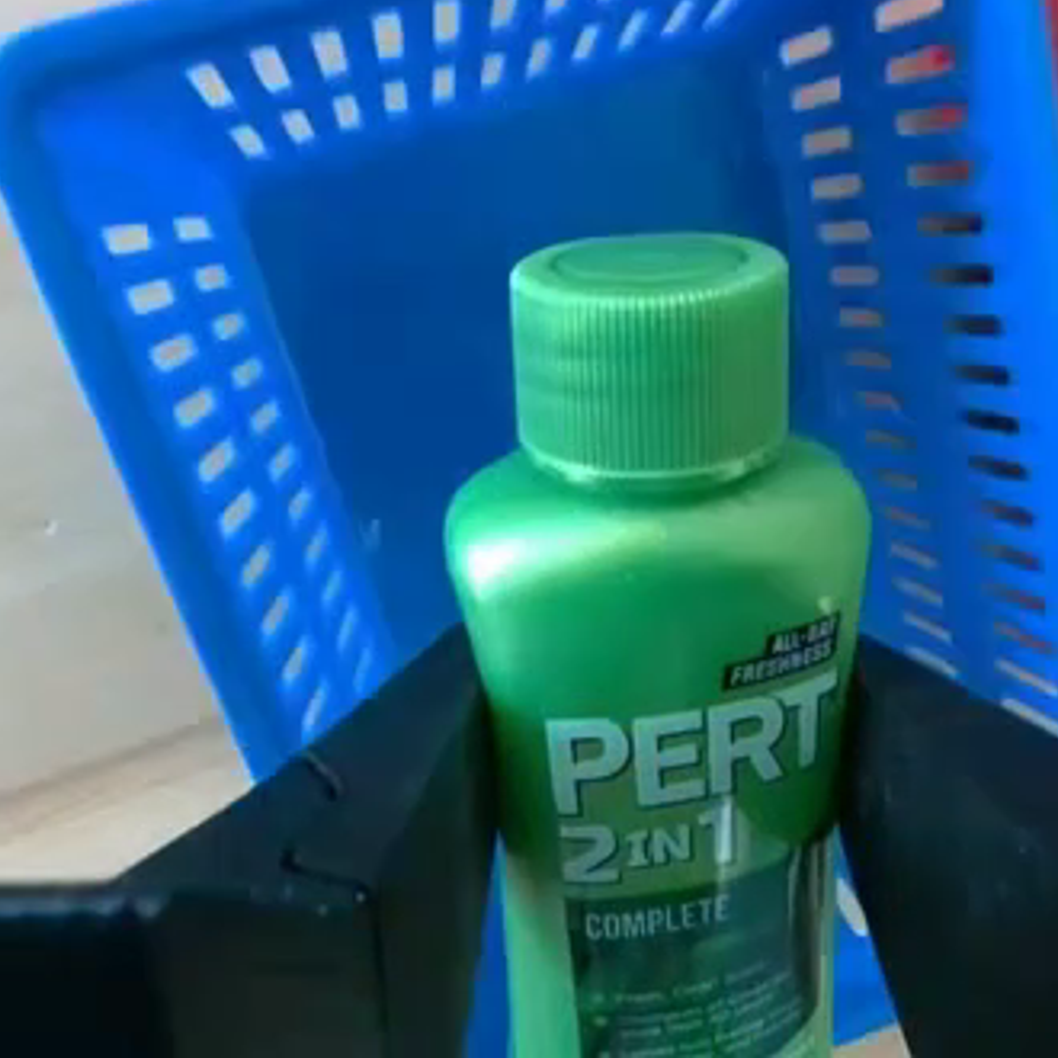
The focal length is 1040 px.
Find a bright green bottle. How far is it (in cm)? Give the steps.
Pixel: (655, 626)
Edges: (472, 646), (854, 646)
Size in pixels = 854 - 472 = 382 px
Actual size ≈ 3.2 cm
Distance from the camera = focal length × actual size / size in pixels = 1040 × 3.2 / 382 = 8.7 cm
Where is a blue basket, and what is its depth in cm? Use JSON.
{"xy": [306, 261], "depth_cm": 16.3}
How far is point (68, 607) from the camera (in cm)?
17.2
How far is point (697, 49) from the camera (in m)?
0.162
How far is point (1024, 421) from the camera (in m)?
0.138
